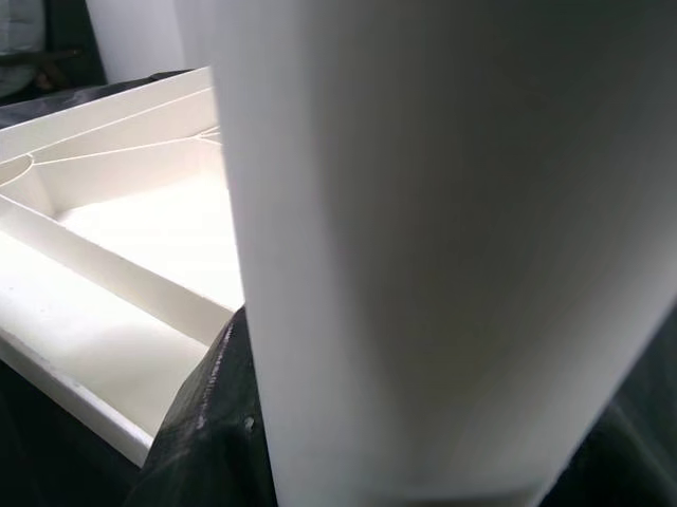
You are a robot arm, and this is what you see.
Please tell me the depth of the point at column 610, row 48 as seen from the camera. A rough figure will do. 4 centimetres
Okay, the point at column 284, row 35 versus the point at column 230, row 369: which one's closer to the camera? the point at column 284, row 35
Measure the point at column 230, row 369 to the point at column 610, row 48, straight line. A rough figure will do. 6 centimetres
